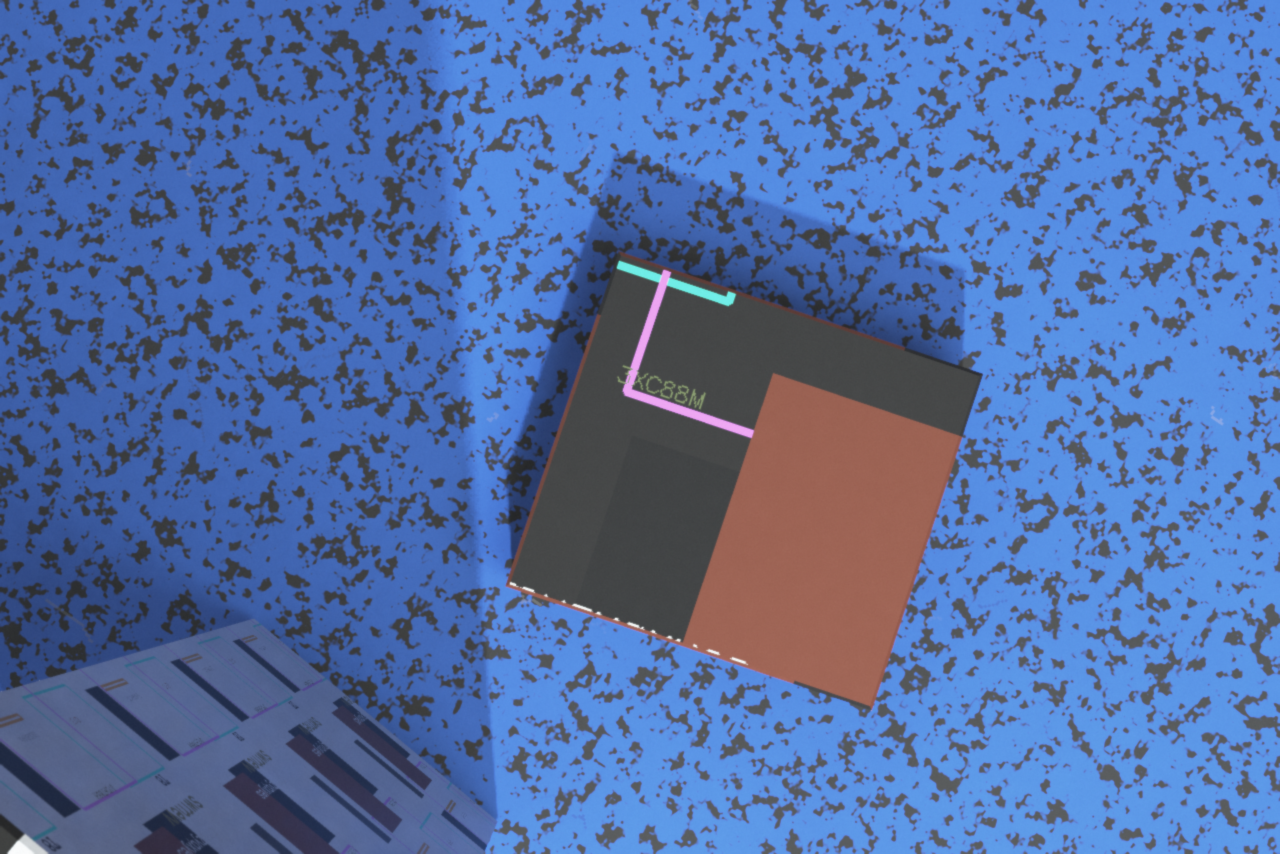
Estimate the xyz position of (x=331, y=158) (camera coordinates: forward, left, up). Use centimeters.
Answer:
(45.0, 6.9, 6.0)

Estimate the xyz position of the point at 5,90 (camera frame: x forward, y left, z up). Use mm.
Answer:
(450, 141, 75)

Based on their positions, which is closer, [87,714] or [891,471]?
[87,714]

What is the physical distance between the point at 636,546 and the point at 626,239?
7.3cm

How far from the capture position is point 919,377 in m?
0.420

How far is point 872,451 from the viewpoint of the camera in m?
0.419

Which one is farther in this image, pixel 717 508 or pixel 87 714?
pixel 717 508

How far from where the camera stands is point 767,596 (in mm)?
418

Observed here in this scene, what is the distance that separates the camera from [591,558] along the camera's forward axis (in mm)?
418

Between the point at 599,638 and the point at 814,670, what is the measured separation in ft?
0.174

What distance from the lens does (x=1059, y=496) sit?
447 mm

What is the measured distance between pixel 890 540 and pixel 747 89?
107mm

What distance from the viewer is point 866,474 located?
419mm

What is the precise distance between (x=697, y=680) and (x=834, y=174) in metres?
0.116

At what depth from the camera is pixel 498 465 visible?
0.447 m

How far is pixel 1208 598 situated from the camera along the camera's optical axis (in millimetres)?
446

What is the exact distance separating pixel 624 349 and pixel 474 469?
50mm

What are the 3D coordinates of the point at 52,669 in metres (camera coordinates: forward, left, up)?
(0.445, 0.129, -0.053)

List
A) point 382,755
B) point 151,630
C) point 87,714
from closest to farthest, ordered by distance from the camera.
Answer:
point 87,714 → point 382,755 → point 151,630

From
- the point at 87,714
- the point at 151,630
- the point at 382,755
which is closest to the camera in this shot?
the point at 87,714

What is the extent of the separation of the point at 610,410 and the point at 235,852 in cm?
16.0

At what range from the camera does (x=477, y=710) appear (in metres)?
0.445

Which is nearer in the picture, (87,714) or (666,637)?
(87,714)
